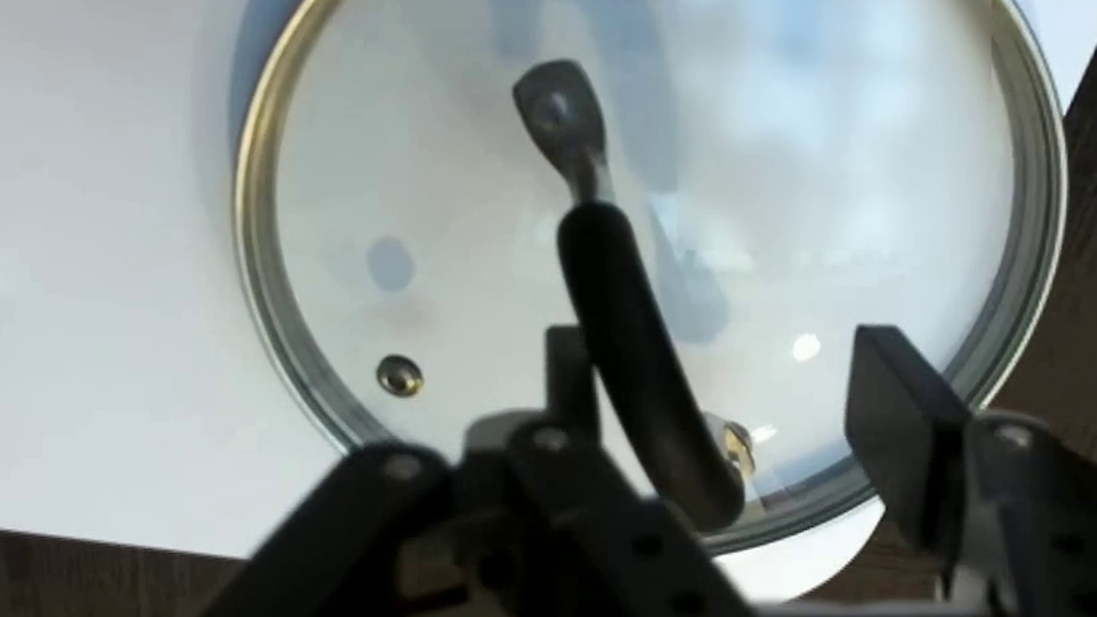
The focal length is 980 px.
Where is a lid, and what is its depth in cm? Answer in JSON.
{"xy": [793, 32], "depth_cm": 17.8}
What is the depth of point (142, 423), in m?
0.231
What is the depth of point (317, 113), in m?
0.185
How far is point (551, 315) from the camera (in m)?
0.207
